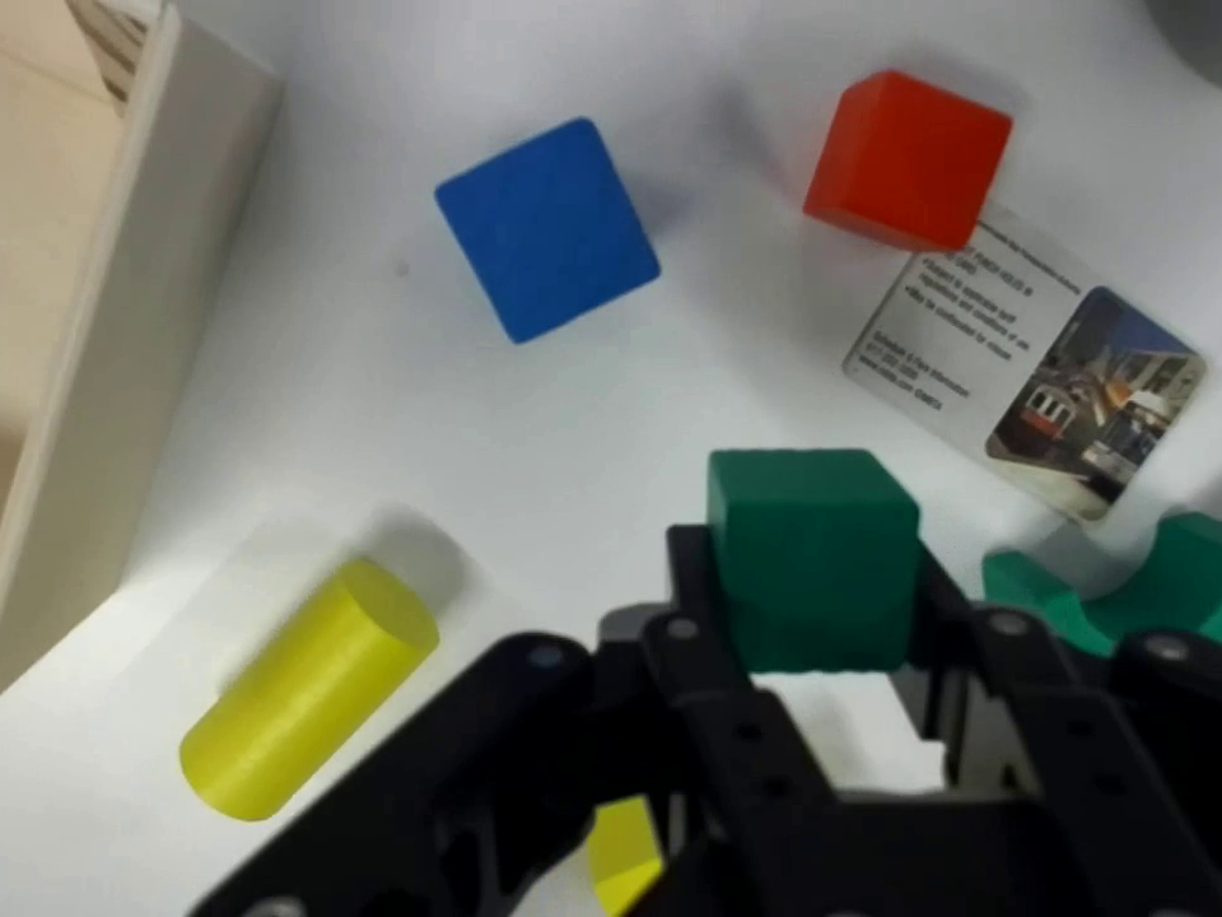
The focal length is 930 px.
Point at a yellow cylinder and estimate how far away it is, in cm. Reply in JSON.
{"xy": [308, 693], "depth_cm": 21.3}
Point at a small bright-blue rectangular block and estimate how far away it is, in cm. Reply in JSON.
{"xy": [549, 229], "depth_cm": 16.1}
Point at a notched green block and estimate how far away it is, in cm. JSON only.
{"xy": [1178, 599], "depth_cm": 23.3}
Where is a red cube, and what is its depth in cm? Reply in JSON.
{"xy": [909, 161], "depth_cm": 19.3}
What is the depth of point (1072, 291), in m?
0.231
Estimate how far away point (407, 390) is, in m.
0.225
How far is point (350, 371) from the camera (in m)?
0.222
